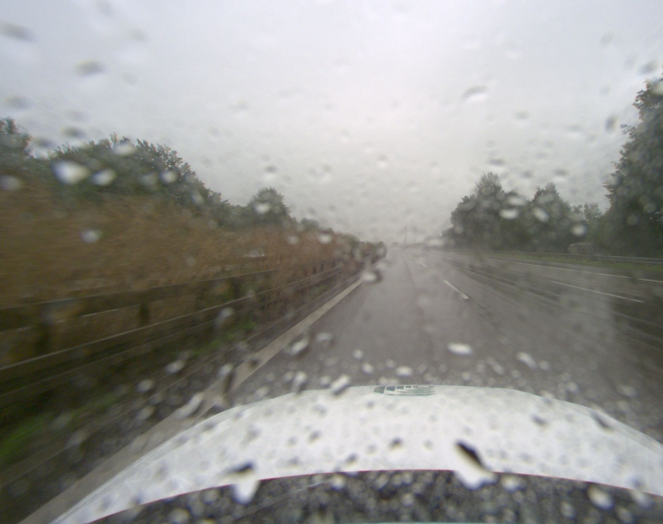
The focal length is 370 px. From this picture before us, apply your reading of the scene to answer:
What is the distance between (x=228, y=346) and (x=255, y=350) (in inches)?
17.8

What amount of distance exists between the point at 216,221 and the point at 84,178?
39.5 meters

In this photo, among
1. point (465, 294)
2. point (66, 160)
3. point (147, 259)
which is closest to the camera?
point (147, 259)

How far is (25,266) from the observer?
412 cm

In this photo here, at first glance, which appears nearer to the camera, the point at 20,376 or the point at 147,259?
the point at 20,376

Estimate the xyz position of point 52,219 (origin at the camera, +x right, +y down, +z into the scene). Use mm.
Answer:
(-2672, -429, 4204)

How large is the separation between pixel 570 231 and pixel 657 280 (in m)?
43.6

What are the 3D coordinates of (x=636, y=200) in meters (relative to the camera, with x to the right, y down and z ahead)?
(22.91, -4.51, 23.98)

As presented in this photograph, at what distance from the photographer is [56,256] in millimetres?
4077

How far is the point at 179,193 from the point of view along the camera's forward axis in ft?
243

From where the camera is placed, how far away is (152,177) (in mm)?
56328

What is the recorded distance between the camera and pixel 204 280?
6449mm

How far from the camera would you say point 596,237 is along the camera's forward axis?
37.0 m

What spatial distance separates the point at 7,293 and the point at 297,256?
898 centimetres

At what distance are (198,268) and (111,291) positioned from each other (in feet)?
4.38

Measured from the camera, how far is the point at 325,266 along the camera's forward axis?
55.6 feet

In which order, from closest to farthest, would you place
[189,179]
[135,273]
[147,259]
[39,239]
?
[39,239]
[147,259]
[135,273]
[189,179]

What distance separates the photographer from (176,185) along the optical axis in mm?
74554

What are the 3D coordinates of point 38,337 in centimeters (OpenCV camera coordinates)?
(-281, 71, 431)

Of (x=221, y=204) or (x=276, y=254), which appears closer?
(x=276, y=254)

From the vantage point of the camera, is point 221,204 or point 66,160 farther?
point 221,204

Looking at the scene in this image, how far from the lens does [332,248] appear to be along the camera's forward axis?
1678 cm

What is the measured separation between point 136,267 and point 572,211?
5966cm
